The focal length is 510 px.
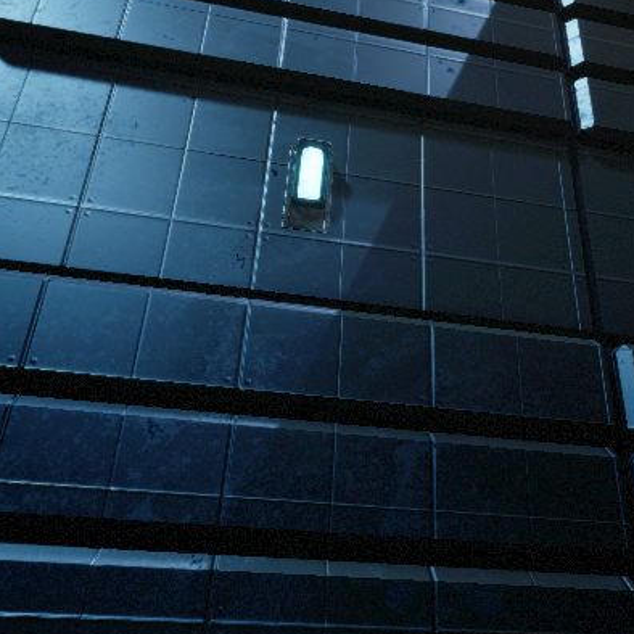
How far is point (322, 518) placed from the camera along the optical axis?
3.56 m

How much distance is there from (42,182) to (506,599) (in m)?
4.88

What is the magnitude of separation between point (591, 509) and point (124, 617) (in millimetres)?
3369

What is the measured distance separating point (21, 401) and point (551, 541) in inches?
154

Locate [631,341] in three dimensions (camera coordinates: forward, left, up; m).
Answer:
(4.86, -3.03, -0.24)

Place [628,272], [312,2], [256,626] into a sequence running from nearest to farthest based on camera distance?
[256,626] < [628,272] < [312,2]

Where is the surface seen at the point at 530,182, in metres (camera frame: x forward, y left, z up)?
(5.24, -2.19, 1.38)

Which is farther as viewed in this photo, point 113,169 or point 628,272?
point 628,272

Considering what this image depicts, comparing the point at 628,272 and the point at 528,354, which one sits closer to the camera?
the point at 528,354

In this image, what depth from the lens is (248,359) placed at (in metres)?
3.92

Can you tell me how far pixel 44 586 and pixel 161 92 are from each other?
420cm

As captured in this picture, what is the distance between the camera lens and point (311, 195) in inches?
185

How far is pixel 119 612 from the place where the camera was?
3.21 metres

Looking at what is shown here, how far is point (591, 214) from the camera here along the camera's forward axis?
5.19 m

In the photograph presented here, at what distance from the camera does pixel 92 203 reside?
4.45m

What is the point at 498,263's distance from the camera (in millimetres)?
4814

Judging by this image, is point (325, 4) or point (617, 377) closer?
point (617, 377)

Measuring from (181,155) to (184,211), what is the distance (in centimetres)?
60

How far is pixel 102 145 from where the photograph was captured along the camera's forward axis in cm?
468

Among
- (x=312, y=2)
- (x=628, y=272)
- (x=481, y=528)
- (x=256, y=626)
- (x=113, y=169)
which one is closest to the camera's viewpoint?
(x=256, y=626)

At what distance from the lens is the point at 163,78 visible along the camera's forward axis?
5060 mm

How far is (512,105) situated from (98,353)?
4.62m

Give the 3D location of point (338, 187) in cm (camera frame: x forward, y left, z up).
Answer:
(488, -21, 122)
